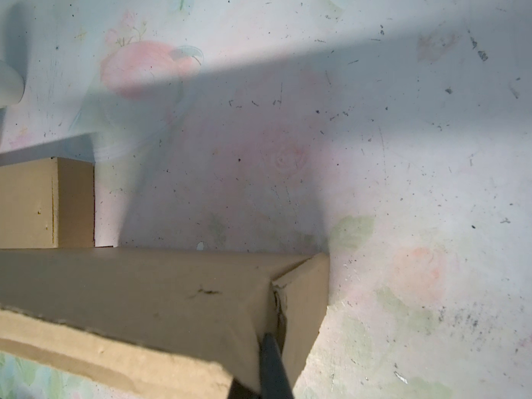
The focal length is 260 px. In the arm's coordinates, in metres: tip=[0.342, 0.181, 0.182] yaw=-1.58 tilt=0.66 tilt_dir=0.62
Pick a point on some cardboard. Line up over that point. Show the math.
Cardboard: pixel (27, 204)
Where the gripper would land: (324, 267)
Gap right in the picture ≈ -0.397 m
Gap up in the picture ≈ 0.061 m
Picture right, in the arm's axes = (cos(yaw), sin(yaw)) = (cos(-1.58), sin(-1.58)) = (-0.009, -1.000)
Picture up, in the arm's axes = (-sin(yaw), cos(yaw)) = (1.000, -0.009)
Move = gap right × picture right + gap up × picture up = -0.397 × (-0.009, -1.000) + 0.061 × (1.000, -0.009) = (0.065, 0.396) m
Target = tip + move = (0.342, 0.181) + (0.065, 0.396) = (0.407, 0.577) m
Length of the move = √(0.065² + 0.396²) = 0.401 m
Lined up to begin with (within 0.02 m)? 0.401 ≥ 0.02, so no
